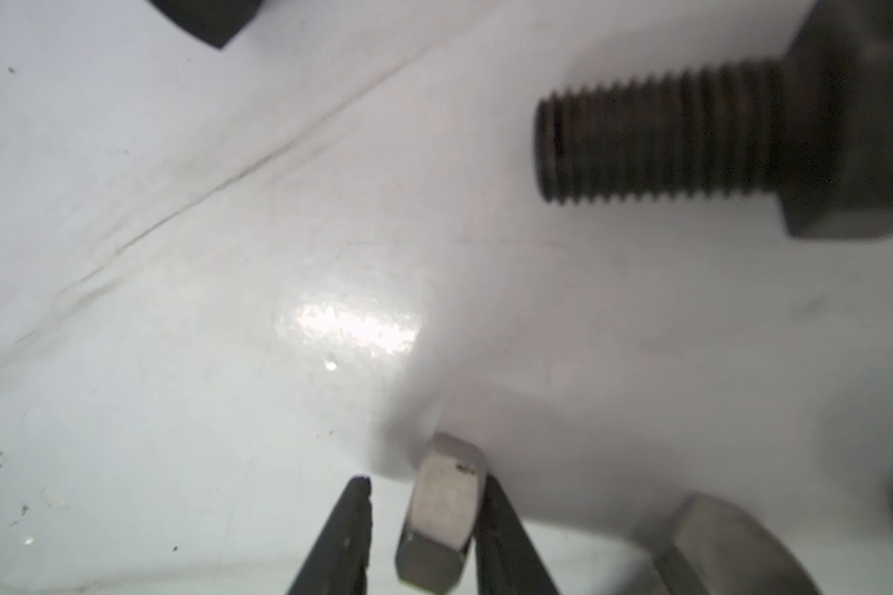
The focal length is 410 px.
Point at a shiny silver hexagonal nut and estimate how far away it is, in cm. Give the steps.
Location: (452, 472)
Edge pixels: (408, 506), (474, 524)
Span in pixels = √((474 − 408)² + (524 − 506)²) = 68 px
True span ≈ 1.4 cm
Distance = focal length × true span ÷ span in pixels = 410 × 1.4 ÷ 68 = 8.4 cm
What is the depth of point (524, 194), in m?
0.07
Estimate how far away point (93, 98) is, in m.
0.09
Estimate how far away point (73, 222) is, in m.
0.10
